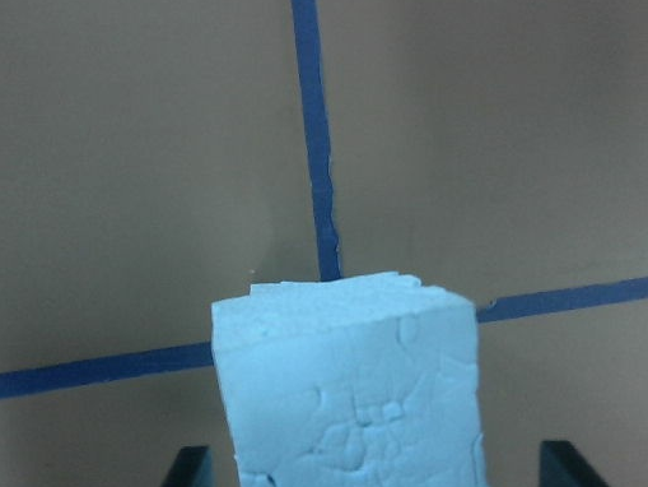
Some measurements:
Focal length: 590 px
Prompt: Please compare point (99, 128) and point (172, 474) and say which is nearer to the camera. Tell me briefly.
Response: Point (172, 474) is closer.

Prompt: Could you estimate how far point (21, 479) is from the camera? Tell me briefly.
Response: Roughly 228 millimetres from the viewpoint.

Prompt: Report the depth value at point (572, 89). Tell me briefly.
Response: Roughly 253 millimetres from the viewpoint.

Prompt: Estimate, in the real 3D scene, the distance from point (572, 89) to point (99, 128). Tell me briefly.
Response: About 194 millimetres, straight-line.

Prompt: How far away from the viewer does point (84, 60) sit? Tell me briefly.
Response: Looks like 221 millimetres.

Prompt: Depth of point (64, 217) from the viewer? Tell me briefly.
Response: Somewhere near 224 millimetres.

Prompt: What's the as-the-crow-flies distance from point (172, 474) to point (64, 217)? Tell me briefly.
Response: Somewhere around 128 millimetres.

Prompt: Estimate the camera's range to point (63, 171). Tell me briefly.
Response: About 223 millimetres from the camera.

